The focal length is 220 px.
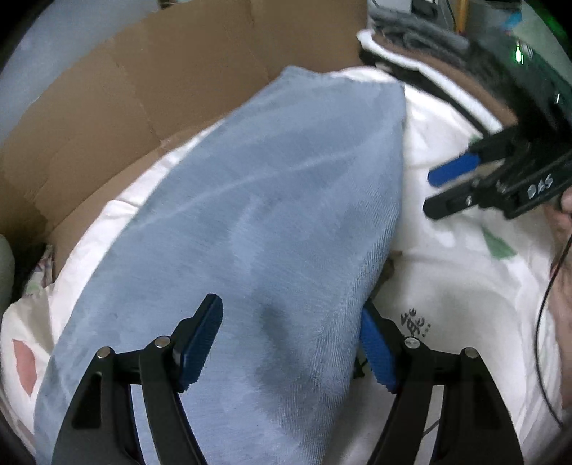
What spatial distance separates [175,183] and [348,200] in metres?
0.179

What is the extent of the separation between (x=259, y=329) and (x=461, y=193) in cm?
16.9

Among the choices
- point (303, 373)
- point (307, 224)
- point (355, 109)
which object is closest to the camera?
point (303, 373)

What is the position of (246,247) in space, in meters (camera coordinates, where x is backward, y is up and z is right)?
(-0.169, -0.012, -0.030)

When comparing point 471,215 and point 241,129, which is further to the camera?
point 241,129

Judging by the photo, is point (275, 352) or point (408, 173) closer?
point (275, 352)

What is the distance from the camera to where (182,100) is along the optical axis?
277mm

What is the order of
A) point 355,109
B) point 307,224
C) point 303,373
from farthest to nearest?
point 355,109 → point 307,224 → point 303,373

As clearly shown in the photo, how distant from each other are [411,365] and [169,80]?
1.301 ft

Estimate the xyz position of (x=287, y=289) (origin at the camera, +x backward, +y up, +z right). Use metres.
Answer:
(-0.149, -0.039, 0.001)

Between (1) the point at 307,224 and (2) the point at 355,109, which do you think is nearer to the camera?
(1) the point at 307,224

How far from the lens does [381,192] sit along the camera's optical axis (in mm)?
171

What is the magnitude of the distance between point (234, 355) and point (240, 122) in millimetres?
262

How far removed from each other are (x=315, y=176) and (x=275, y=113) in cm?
13.1

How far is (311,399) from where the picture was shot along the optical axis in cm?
10.8

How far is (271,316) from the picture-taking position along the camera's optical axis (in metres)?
0.142

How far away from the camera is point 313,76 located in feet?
0.998

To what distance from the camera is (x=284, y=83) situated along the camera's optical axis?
0.991 ft

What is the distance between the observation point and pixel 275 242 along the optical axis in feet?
0.540

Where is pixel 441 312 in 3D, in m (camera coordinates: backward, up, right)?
(-0.131, -0.060, 0.119)

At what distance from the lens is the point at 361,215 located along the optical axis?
0.165 meters

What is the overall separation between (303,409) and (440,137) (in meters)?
0.324

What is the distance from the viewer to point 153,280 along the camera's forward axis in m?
0.167
